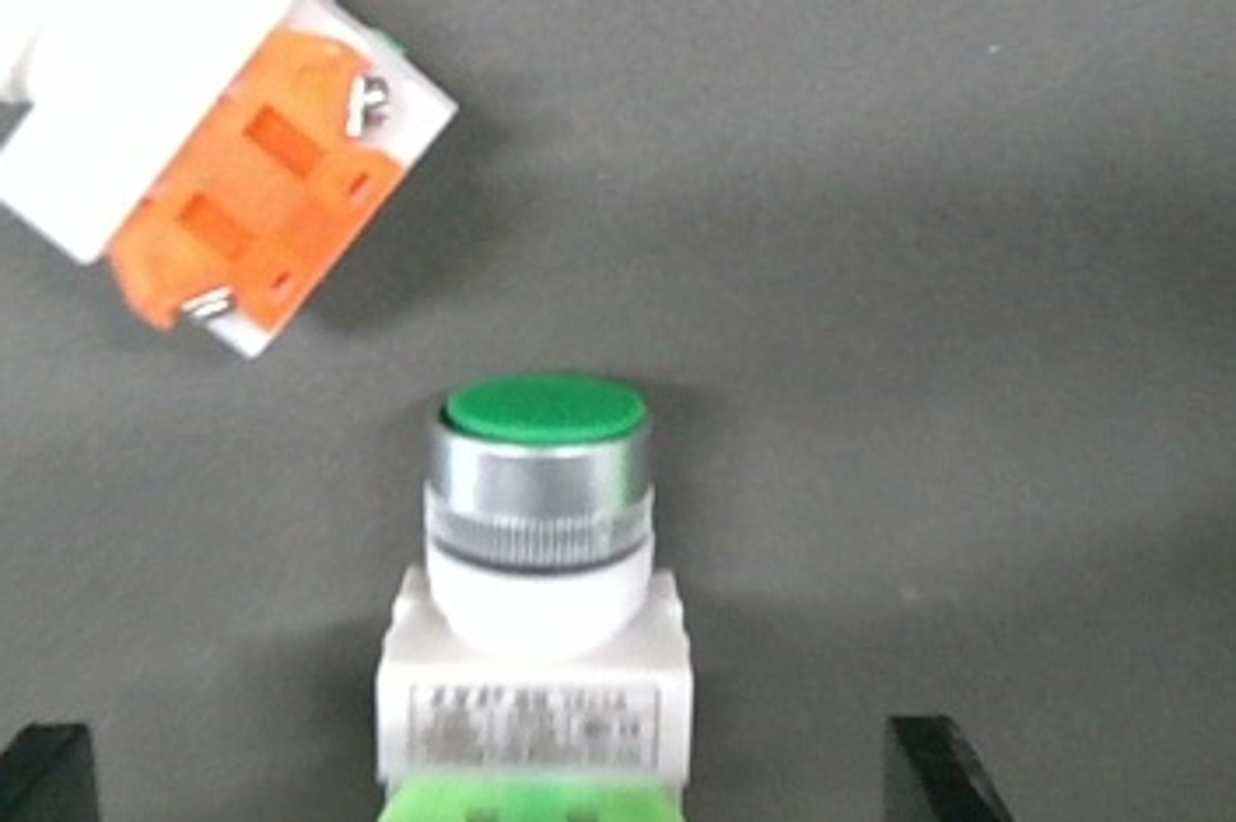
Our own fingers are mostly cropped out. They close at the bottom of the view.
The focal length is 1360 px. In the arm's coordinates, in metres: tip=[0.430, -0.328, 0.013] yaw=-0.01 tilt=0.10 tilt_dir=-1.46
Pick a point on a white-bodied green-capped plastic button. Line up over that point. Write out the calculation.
White-bodied green-capped plastic button: at (530, 652)
Where the gripper would land: (496, 810)
Error right in the image ≈ 0.005 m
Error up in the image ≈ 0.021 m
Image right, in the arm's axes = (cos(yaw), sin(yaw)) = (cos(-0.01), sin(-0.01)) = (1.000, -0.010)
Image up, in the arm's axes = (-sin(yaw), cos(yaw)) = (0.010, 1.000)
Move = error right * image right + error up * image up = 0.005 * (1.000, -0.010) + 0.021 * (0.010, 1.000) = (0.005, 0.021) m
Target = tip + move = (0.430, -0.328) + (0.005, 0.021) = (0.435, -0.307) m
Length of the move = sqrt(0.005^2 + 0.021^2) = 0.022 m
Lined up already (within 0.02 m)? 0.022 >= 0.02, so no
